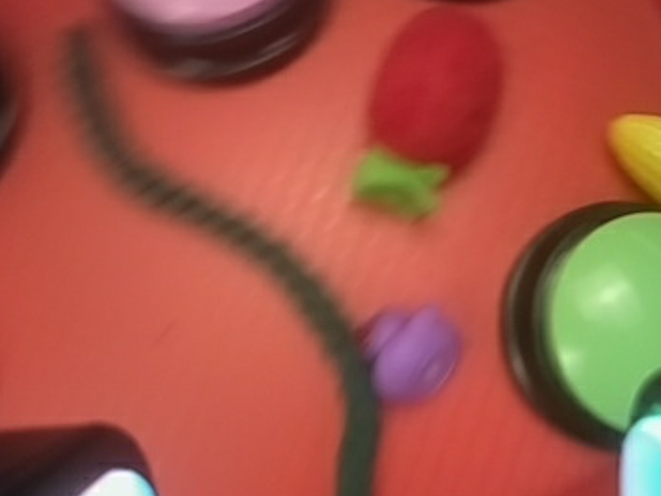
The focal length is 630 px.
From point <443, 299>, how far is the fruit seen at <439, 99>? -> approx. 7 centimeters
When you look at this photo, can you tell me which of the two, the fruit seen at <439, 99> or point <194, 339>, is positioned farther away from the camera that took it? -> point <194, 339>
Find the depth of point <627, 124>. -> approx. 22 centimeters
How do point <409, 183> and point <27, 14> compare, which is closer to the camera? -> point <409, 183>
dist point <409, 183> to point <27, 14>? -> approx. 17 centimeters
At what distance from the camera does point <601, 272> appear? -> approx. 19 centimeters
